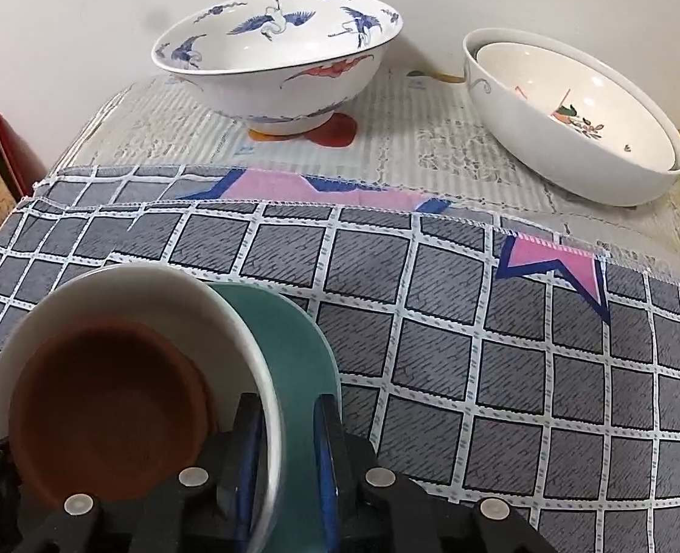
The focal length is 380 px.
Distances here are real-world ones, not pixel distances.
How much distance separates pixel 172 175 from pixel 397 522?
25.1 cm

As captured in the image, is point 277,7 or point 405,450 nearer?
point 405,450

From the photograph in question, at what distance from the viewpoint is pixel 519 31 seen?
26.2 centimetres

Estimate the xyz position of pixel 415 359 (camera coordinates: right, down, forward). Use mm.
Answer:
(35, 38, 169)

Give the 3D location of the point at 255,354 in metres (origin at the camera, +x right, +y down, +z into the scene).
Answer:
(-0.023, 0.021, 0.097)

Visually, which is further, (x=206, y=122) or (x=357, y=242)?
(x=206, y=122)

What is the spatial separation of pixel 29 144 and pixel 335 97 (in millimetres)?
552

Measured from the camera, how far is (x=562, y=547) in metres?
0.116

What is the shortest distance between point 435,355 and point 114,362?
0.452 ft

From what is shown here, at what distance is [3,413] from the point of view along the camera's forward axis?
0.304 feet

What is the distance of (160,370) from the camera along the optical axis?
0.110m

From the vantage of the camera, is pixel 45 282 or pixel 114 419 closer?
pixel 114 419

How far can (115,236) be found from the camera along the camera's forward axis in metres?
0.207

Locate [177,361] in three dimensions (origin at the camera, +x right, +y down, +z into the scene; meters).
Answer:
(-0.051, 0.027, 0.109)

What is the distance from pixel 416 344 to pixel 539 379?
6.7cm

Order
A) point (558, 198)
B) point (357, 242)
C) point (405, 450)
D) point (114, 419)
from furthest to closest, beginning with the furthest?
point (558, 198) → point (357, 242) → point (405, 450) → point (114, 419)

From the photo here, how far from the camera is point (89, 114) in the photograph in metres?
0.396

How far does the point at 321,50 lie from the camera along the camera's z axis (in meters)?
0.292

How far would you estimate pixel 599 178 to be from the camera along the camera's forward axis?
0.186 metres

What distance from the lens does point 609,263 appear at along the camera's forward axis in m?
0.191

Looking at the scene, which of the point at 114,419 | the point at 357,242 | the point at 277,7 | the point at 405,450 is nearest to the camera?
the point at 114,419

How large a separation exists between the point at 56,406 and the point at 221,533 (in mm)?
84

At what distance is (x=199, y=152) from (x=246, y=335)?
21.1cm
